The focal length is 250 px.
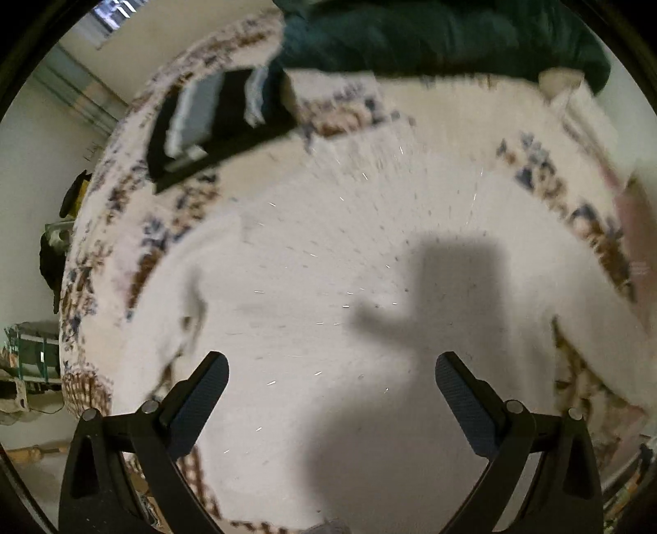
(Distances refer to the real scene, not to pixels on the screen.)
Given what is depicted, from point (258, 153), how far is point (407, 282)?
0.293 metres

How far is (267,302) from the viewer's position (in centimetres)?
27.4

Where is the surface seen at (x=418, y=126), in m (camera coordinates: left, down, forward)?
(-0.122, -0.212, 0.287)

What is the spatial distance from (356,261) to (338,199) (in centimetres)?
8.0

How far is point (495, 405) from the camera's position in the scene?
0.217ft

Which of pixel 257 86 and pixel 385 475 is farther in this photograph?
pixel 257 86

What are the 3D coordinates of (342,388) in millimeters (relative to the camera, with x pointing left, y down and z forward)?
(-12, 108, 231)

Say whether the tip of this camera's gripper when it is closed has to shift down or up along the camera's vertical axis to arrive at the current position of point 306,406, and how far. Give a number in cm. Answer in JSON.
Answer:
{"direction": "down", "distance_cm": 9.6}

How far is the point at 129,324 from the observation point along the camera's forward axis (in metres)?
0.331

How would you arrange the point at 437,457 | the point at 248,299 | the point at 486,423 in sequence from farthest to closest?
the point at 248,299, the point at 437,457, the point at 486,423

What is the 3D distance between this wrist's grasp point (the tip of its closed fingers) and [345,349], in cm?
11.6

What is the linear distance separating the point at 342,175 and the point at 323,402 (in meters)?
0.260

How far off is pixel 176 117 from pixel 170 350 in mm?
405

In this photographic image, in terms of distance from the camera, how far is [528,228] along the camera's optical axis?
21.8 centimetres

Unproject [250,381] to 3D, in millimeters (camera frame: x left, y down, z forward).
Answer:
(90, 114, 255)

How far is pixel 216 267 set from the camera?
1.004 feet

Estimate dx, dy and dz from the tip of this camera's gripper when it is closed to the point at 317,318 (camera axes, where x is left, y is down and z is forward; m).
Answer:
(0.013, 0.006, 0.125)

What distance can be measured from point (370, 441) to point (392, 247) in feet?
0.665

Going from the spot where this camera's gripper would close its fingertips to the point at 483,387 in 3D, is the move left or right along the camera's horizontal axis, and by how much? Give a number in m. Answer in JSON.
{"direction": "right", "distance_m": 0.059}

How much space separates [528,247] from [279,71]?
51.4 centimetres

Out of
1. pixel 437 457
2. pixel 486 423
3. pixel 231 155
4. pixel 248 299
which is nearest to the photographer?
pixel 486 423

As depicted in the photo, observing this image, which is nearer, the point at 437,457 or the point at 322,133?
the point at 437,457

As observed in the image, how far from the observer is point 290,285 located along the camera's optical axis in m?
0.273

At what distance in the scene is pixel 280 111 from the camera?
0.318 m

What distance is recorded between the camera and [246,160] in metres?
0.347

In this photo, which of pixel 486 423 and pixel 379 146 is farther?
pixel 379 146

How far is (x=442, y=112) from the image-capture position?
285 millimetres
